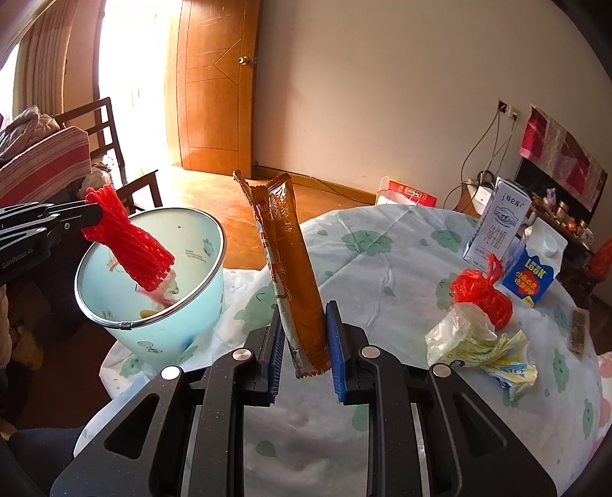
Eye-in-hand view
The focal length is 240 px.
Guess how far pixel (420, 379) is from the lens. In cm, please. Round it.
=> 6 centimetres
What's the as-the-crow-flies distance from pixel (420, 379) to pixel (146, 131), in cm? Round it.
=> 372 centimetres
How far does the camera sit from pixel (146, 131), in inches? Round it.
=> 97 inches
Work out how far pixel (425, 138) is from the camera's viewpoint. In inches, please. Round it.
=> 50 inches
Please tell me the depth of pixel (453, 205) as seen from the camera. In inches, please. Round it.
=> 57 inches
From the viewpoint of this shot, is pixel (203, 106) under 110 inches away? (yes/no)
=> Yes
